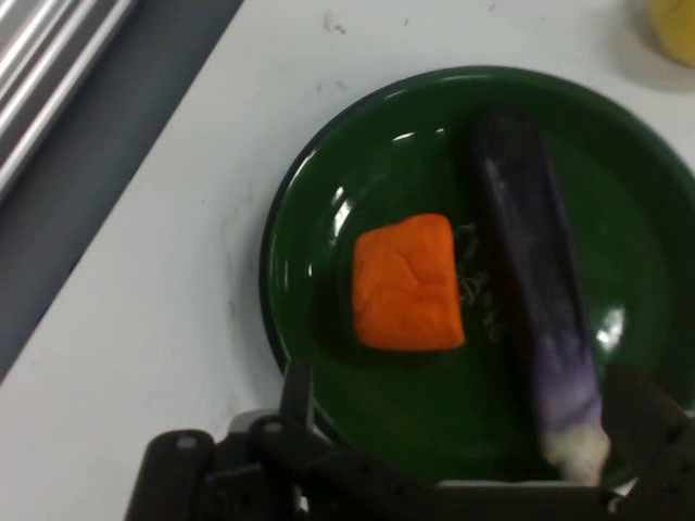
1. What's the depth to the spot at pixel (x=403, y=182), in centimeters?
34.4 cm.
2. From this vantage point, how far off is the spot at pixel (x=378, y=221), in centimeters?
Somewhere near 34.0 cm.
3. If I'm looking through this camera, how far away is the spot at pixel (x=320, y=195), in centimeters?
It's 33.3 cm away.
4. What distance separates the spot at pixel (x=109, y=416) from the camera, in centimeters?
Depth: 32.6 cm.
5. What is the distance between the camera and the spot at pixel (x=400, y=278), in centimeters?
It's about 28.8 cm away.
6. Looking at this photo, what's the depth of the spot at pixel (x=397, y=152), in centimeters?
34.7 cm or so.
